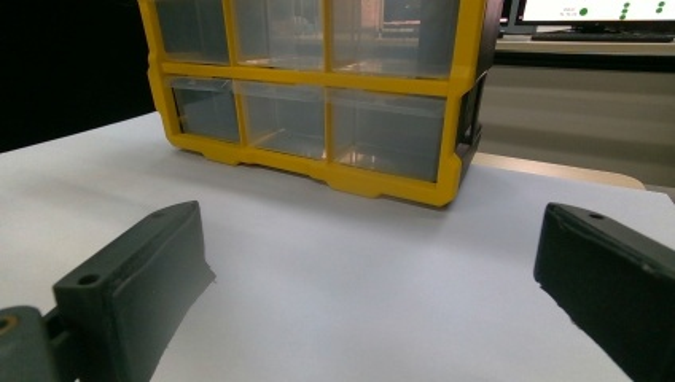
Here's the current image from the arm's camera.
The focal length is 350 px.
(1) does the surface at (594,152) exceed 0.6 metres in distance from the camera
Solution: Yes.
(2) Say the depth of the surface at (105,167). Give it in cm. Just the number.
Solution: 43.4
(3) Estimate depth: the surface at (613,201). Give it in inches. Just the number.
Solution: 13.5
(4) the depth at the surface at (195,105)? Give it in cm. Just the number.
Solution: 44.3
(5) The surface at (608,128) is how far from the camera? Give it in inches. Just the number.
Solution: 44.3
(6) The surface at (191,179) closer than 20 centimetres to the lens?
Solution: No.
